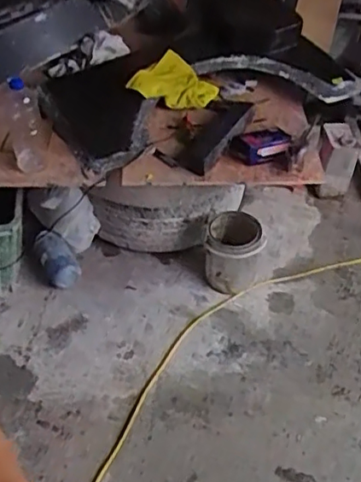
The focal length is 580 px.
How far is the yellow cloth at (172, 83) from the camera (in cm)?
184.2
